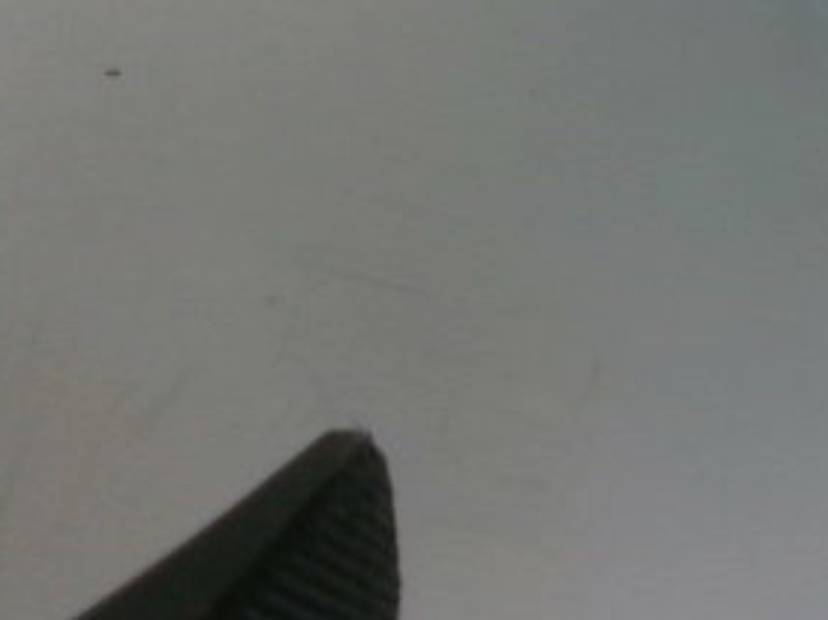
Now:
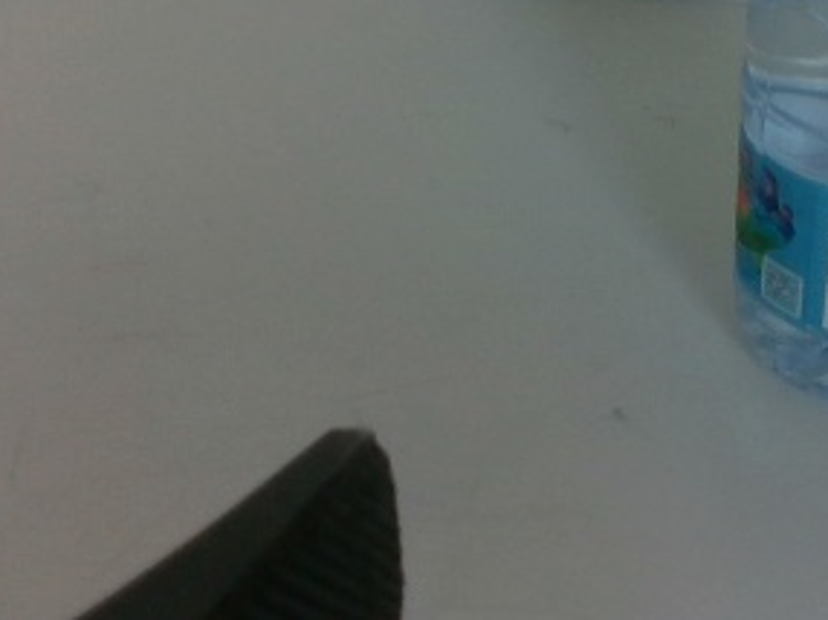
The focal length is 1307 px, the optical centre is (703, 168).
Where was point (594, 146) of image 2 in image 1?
out of view
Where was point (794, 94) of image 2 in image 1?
out of view
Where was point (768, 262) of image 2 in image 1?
out of view
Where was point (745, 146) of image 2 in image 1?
out of view
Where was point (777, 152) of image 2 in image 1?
out of view
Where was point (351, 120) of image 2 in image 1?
out of view
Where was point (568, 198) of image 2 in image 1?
out of view
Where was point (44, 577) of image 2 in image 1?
out of view
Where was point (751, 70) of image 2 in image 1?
out of view
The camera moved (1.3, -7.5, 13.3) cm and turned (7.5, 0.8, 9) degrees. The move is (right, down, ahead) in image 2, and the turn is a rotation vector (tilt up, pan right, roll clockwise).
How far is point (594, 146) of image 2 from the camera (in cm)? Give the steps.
Match in image 1: out of view, so can't triangulate
Depth ≈ 39.0 cm
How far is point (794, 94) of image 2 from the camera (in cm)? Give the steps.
Match in image 1: out of view, so can't triangulate
Depth ≈ 26.3 cm
